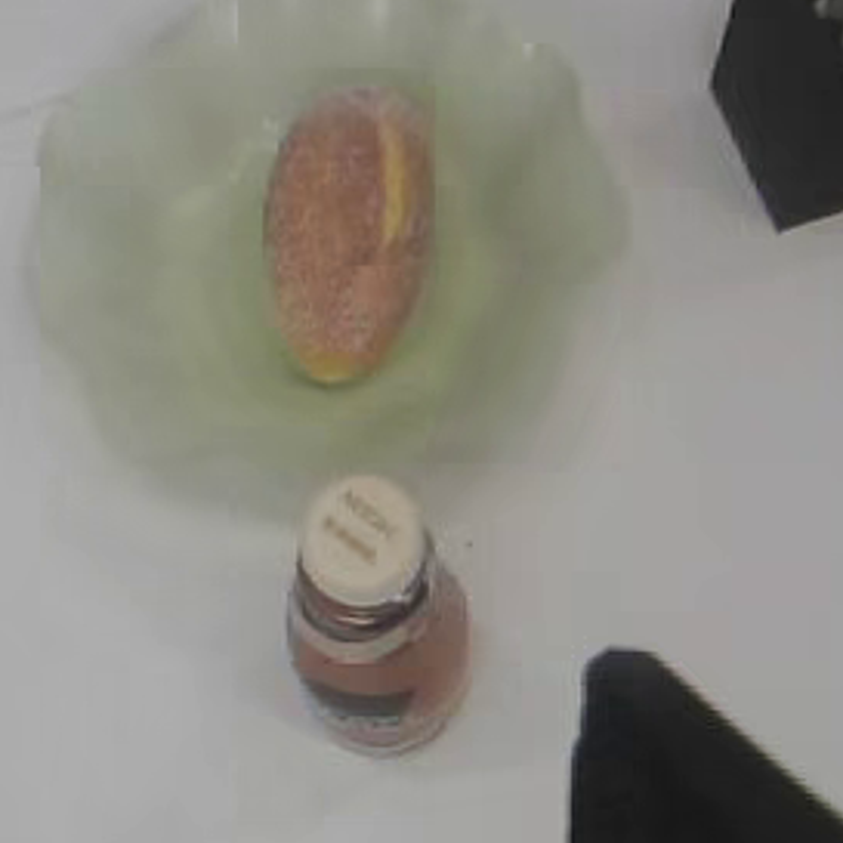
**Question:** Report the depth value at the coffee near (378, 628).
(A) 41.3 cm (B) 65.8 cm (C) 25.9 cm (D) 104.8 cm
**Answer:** (A) 41.3 cm

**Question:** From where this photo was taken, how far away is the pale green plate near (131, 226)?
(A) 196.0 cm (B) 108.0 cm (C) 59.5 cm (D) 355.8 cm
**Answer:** (C) 59.5 cm

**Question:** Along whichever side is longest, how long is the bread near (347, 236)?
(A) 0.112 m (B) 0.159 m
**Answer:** (A) 0.112 m

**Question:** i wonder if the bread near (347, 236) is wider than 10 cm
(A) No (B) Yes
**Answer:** (A) No

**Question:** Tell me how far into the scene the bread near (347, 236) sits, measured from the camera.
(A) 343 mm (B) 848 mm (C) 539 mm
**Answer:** (C) 539 mm

